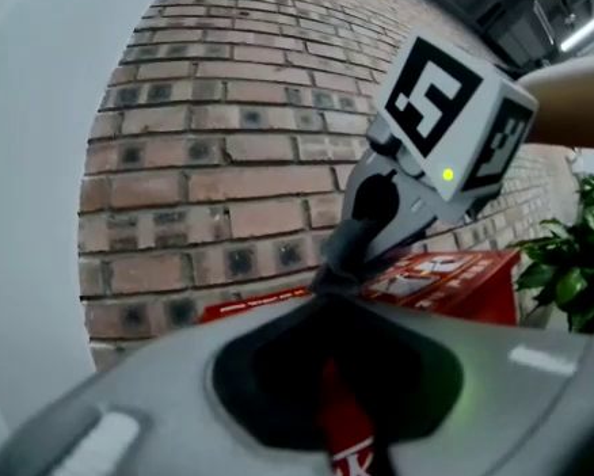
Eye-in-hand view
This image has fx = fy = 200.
Verify: the spot at pixel (x=417, y=88) has smaller depth from the camera than the spot at pixel (x=191, y=159). Yes or no?
Answer:
Yes
Depth of the spot at pixel (x=214, y=168) from the viewer?
Answer:
It's 292 mm away.
Estimate the distance from the camera to the spot at pixel (x=204, y=281).
Answer:
The camera is 278 mm from the spot at pixel (x=204, y=281).
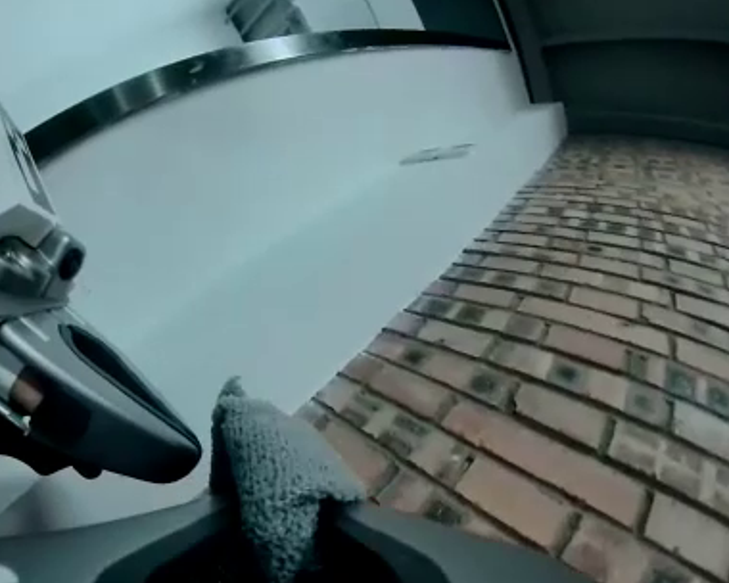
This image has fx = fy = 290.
Verify: the spot at pixel (x=524, y=449) has smaller depth from the camera than the grey cloth @ (x=267, y=488). Yes or no?
Answer:
No
Depth of the spot at pixel (x=342, y=250) from the viewer?
Answer:
It's 531 mm away.
Estimate the distance from the camera to the spot at pixel (x=444, y=489).
Answer:
The camera is 263 mm from the spot at pixel (x=444, y=489).
